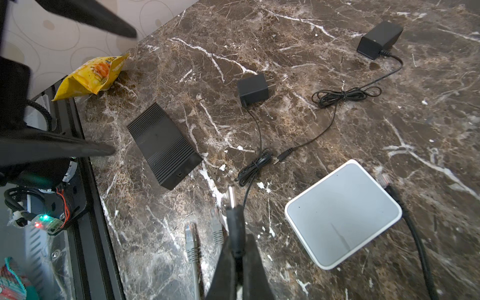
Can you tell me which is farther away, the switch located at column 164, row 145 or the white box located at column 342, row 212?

The switch.

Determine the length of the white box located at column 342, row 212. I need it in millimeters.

About 105 mm.

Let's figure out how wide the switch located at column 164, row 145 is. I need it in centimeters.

About 6.7 cm.

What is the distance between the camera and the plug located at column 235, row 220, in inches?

About 2.9 in.

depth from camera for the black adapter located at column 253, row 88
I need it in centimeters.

About 27.2 cm.

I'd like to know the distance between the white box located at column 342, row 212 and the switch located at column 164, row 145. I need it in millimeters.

About 254 mm.

